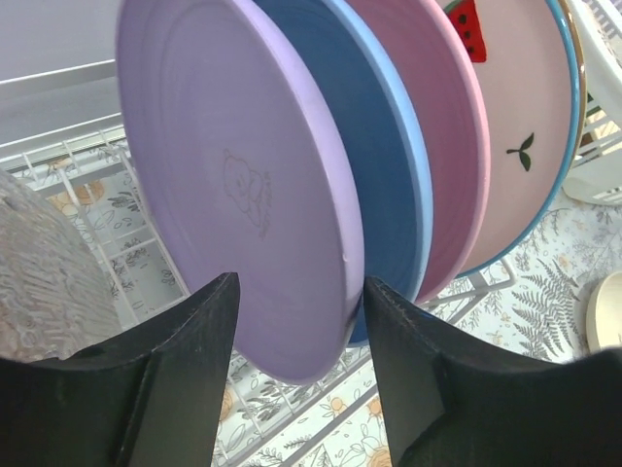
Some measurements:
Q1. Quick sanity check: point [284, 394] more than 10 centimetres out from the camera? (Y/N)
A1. Y

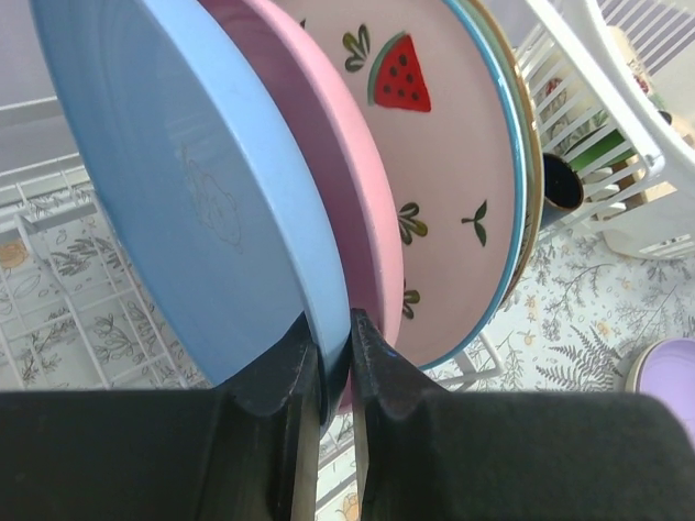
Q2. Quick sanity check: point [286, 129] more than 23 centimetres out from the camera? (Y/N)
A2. N

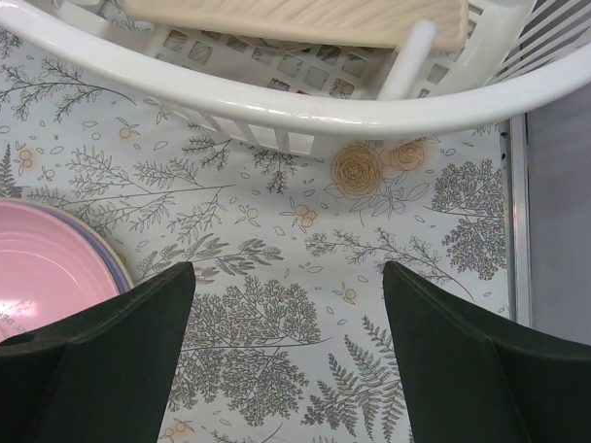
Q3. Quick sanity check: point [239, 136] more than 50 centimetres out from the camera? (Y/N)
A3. N

